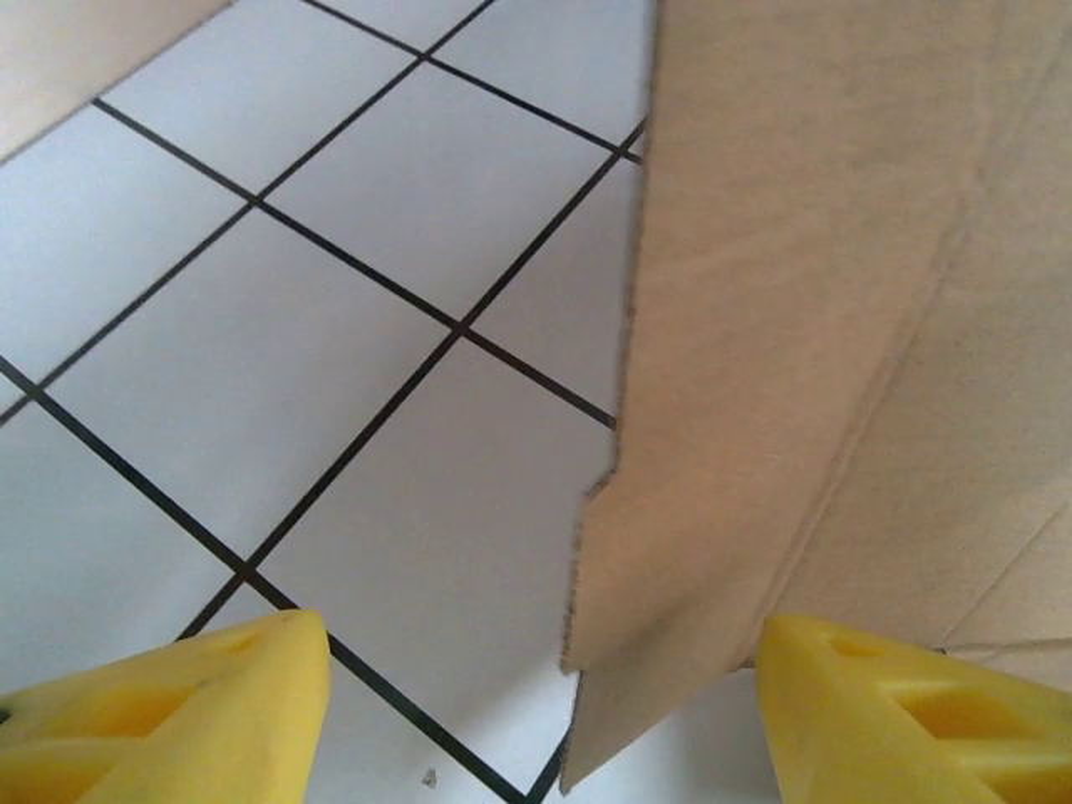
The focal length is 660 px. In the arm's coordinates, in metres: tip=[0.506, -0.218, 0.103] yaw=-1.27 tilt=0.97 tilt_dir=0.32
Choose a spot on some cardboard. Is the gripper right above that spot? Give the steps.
Cardboard: at (846, 426)
Spot straight below the gripper: (551, 703)
Error right in the picture ≈ 0.044 m
Error up in the picture ≈ 0.027 m
Picture right, in the arm's axes = (cos(yaw), sin(yaw)) = (cos(-1.27), sin(-1.27)) = (0.296, -0.955)
Picture up, in the arm's axes = (-sin(yaw), cos(yaw)) = (0.955, 0.296)
Move = error right × picture right + error up × picture up = 0.044 × (0.296, -0.955) + 0.027 × (0.955, 0.296) = (0.039, -0.034) m
Goal = tip + move = (0.506, -0.218) + (0.039, -0.034) = (0.545, -0.252) m
Length of the move = √(0.039² + (-0.034)²) = 0.052 m
Lined up (within 0.02 m)? 0.052 ≥ 0.02, so no
